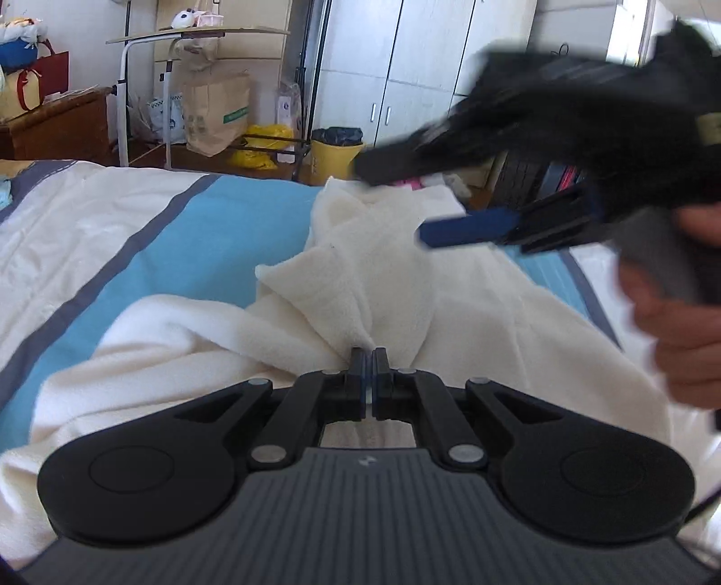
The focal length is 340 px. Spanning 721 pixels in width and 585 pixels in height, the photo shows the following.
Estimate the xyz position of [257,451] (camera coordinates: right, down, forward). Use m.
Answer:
(-0.022, 0.035, 0.060)

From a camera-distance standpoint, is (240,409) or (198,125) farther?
(198,125)

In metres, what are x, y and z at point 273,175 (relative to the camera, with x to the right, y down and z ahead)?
(-0.427, -0.495, 1.475)

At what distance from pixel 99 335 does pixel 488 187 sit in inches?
74.74

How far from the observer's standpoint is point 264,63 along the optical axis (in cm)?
136.3

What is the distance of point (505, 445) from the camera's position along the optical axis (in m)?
0.06

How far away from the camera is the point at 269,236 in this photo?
1.130 feet

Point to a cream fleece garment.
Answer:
[387,288]

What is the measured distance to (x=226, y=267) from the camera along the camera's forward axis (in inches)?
11.67

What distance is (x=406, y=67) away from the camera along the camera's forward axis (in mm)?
1369

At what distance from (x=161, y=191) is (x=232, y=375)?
1.167 ft

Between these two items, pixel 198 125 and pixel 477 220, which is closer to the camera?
pixel 477 220

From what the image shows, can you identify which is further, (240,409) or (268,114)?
(268,114)

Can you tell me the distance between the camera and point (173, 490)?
4.5cm

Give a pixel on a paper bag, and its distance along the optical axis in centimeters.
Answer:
(216, 112), 113.2 centimeters

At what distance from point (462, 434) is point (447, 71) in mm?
1744

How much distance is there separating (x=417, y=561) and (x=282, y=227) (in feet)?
1.16

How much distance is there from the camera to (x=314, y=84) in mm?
1336

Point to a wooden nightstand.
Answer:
(54, 126)

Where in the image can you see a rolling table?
[189, 35]

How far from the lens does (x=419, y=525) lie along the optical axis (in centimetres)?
4.2

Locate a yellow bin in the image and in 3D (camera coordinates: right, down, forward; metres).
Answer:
(335,152), at (-0.118, -0.512, 1.268)
